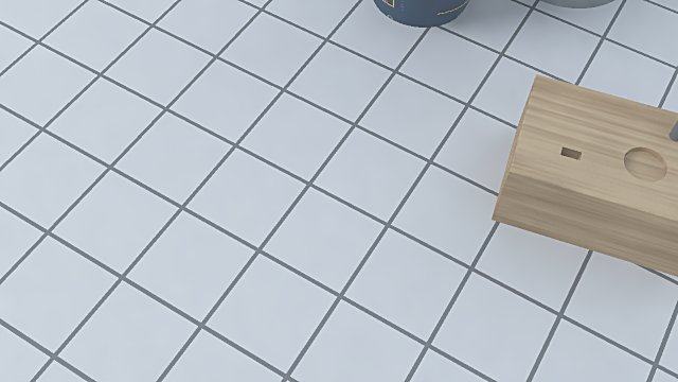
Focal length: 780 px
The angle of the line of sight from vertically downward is 34 degrees.
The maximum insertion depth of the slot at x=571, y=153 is 0.005 m.
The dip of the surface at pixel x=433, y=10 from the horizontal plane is 78 degrees.
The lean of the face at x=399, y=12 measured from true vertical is 13 degrees.
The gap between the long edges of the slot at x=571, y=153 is 0.005 m.
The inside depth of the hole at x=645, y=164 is 0.003 m.
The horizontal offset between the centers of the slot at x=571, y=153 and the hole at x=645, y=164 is 0.033 m.
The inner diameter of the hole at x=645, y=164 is 0.019 m.
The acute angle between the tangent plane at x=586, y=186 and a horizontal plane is 1 degree.
